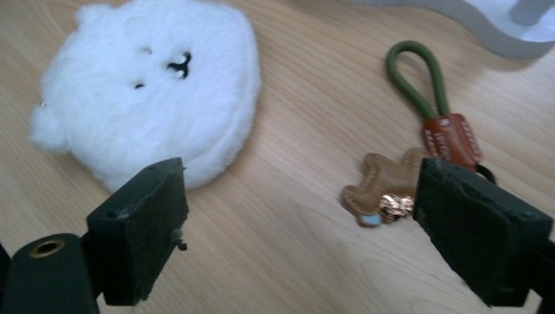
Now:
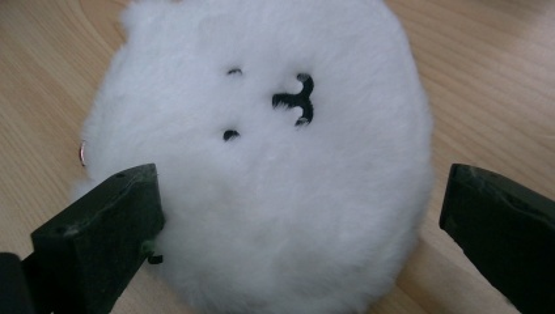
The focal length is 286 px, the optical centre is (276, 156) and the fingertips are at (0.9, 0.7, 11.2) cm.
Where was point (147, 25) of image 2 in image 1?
[91, 20]
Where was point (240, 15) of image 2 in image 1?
[152, 17]
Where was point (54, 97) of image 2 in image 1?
[25, 70]
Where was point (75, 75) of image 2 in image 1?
[41, 56]
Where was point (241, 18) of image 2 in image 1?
[152, 19]
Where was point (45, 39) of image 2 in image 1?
[21, 32]
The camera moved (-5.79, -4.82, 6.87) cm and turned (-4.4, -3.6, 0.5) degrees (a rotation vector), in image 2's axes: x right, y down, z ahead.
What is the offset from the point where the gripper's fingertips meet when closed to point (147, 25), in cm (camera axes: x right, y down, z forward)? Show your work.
Match in image 1: (91, 20)
Lens distortion: small, but there's too little parallax to triangulate reliably
Depth by eye ≈ 12.1 cm
Right of the camera = (x - centre x) × depth / focal length = (147 - 276) × 12.1 / 286 = -5.5 cm
Down from the camera = (y - centre y) × depth / focal length = (25 - 156) × 12.1 / 286 = -5.5 cm
Offset = (right, down, depth) - fingertips = (-5.5, -5.5, 12.1) - (0.9, 0.7, 11.2) = (-6.4, -6.2, 0.9) cm
Would the fingertips close on that exact spot? no
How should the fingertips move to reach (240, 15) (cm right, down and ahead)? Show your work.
Match in image 1: (152, 17)
Lens distortion: small
Without the rotation = (152, 17) rotated by (4.4, 3.6, -0.5) degrees = (167, -6)
Disparity in x = 167 - 240 = -73 px
Pixels from centre = 167 - 276 = -109 px
Depth = (focal length × move right - pixels from centre × move ahead) / disparity = (286 × (-5.79) - (-109) × 6.87) / (-73) = (-1655.94 - (-748.83)) / (-73) = -907.11 / (-73) = 12.4 cm
Right of the camera = (x - centre x) × depth / focal length = (240 - 276) × 12.4 / 286 = -1.6 cm
Down from the camera = (y - centre y) × depth / focal length = (15 - 156) × 12.4 / 286 = -6.1 cm
Offset = (right, down, depth) - fingertips = (-1.6, -6.1, 12.4) - (0.9, 0.7, 11.2) = (-2.5, -6.8, 1.2) cm
Would the fingertips close on that exact spot? no
